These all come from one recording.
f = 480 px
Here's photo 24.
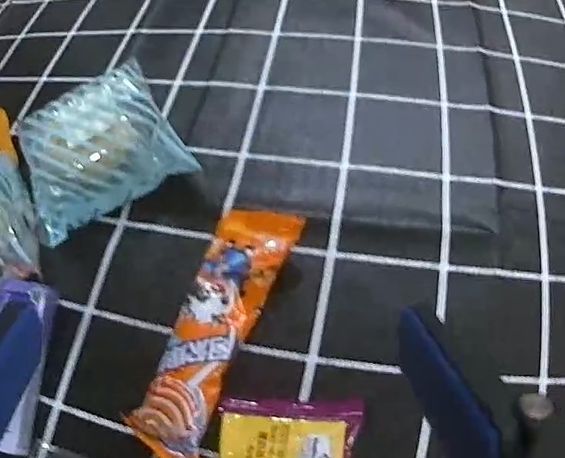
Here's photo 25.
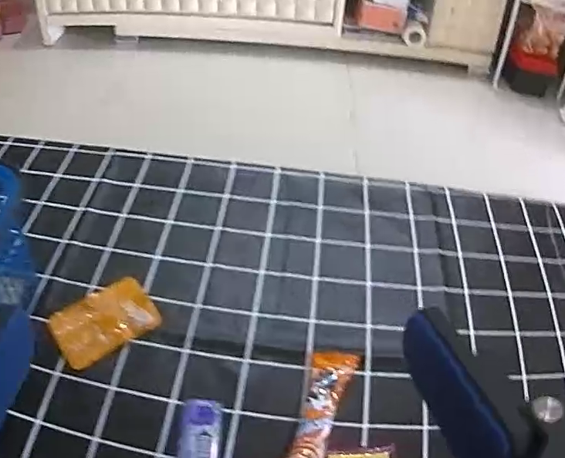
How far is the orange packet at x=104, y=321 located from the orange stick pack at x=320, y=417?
roughly 19 cm

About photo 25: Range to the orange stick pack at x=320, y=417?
It's roughly 33 cm from the lens.

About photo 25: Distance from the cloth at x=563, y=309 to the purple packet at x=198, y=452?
Looks like 37 cm.

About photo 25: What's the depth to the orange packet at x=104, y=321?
The camera is 38 cm from the orange packet at x=104, y=321.

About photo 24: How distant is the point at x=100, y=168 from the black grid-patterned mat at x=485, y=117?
Estimated: 20 cm.

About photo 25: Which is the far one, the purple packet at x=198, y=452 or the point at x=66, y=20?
The point at x=66, y=20 sits farther back.

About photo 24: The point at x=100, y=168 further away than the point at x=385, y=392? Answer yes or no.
yes

